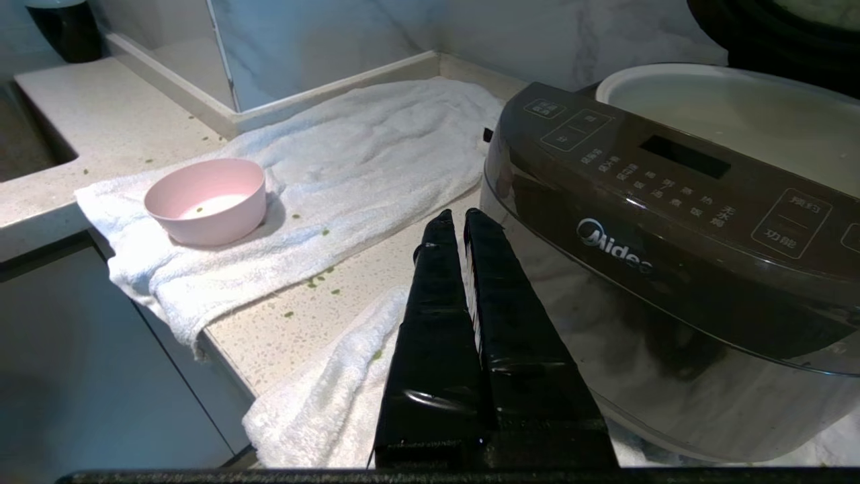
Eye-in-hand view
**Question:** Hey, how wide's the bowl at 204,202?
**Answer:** About 11.9 centimeters.

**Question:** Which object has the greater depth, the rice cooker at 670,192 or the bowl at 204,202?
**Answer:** The bowl.

